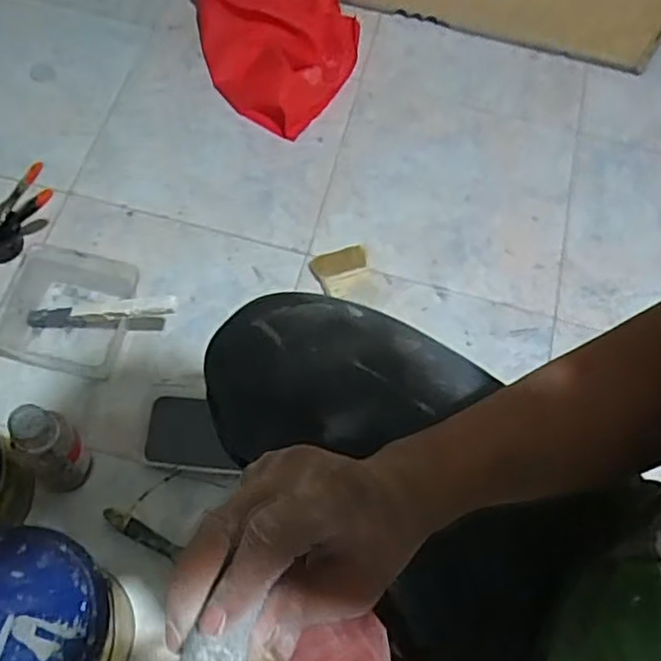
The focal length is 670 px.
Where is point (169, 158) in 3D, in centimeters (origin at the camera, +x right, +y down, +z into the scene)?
(-27.1, -27.8, 112.4)

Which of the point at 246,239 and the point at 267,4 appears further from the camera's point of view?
the point at 267,4

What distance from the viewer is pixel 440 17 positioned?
1.36 meters

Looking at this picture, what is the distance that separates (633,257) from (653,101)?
1.334 feet

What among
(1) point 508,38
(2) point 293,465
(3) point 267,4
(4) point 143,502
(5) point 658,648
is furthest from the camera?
(1) point 508,38

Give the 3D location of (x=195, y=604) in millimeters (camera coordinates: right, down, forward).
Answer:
(-54, 110, 255)

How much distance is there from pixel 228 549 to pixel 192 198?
2.922 feet

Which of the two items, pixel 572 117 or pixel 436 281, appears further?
pixel 572 117

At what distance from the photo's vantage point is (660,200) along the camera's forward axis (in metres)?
1.18

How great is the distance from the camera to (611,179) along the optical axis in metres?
1.22

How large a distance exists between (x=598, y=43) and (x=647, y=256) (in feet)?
1.58

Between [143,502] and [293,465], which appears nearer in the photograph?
[293,465]

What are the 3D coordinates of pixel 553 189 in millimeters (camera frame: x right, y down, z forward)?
(371, -229, 1189)

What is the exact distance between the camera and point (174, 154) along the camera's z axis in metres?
1.12

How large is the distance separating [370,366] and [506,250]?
2.242ft

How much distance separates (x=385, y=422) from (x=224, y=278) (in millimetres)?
591

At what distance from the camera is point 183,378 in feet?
3.02

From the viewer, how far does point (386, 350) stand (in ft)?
1.68

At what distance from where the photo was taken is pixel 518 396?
1.312 feet

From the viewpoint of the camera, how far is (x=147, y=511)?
83.5 cm

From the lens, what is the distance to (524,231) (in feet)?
3.74

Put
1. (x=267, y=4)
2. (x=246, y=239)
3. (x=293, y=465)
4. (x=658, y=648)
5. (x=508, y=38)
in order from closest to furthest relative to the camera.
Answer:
(x=293, y=465) < (x=658, y=648) < (x=246, y=239) < (x=267, y=4) < (x=508, y=38)

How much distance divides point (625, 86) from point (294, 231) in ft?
2.34
